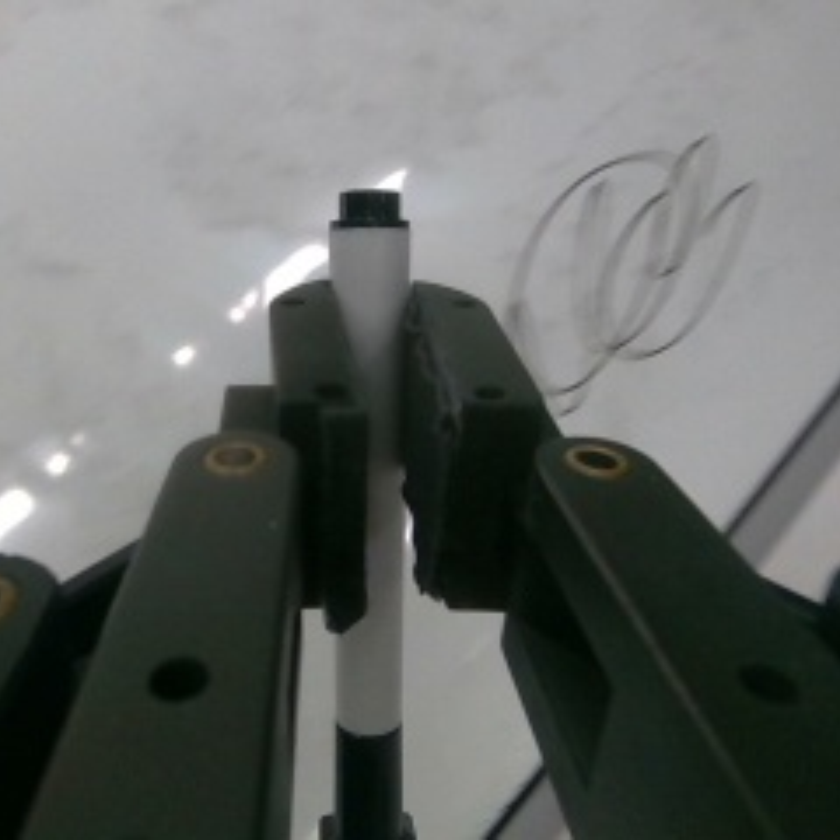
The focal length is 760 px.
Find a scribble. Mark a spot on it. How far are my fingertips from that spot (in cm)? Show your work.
Where the fingertips would meet: pixel (355, 387), depth ≈ 10.8 cm
Scribble: pixel (628, 285), depth ≈ 21.5 cm
Ahead = object depth − fingertip depth = 21.5 − 10.8 = 10.7 cm
Right of the fingertips ≈ 8.2 cm
Down from the fingertips ≈ -3.4 cm
Distance = √(ahead² + right² + down²) = √(10.7² + 8.2² + (-3.4)²) = 13.9 cm
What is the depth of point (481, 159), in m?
0.208
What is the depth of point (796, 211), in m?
0.234
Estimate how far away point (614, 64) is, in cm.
22.5
